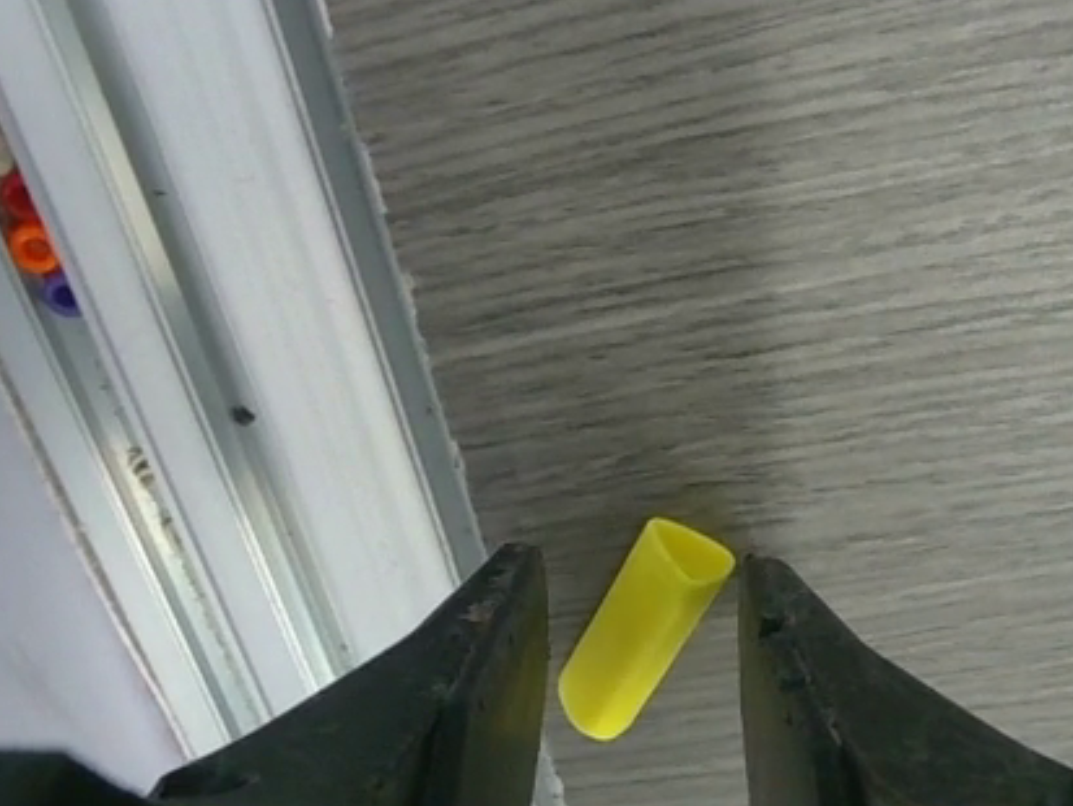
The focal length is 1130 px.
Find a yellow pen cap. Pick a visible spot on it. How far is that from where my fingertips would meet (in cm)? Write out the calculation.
Where the fingertips would meet: pixel (638, 566), depth ≈ 14.9 cm
Yellow pen cap: pixel (643, 627), depth ≈ 15.4 cm
Ahead = object depth - fingertip depth = 15.4 - 14.9 = 0.5 cm
Right of the fingertips ≈ 0.1 cm
Down from the fingertips ≈ 0.9 cm
Distance = sqrt(ahead^2 + right^2 + down^2) = sqrt(0.5^2 + 0.1^2 + 0.9^2) = 1.0 cm
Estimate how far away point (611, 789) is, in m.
0.175
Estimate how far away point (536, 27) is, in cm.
12.6
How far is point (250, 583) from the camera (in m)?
0.173
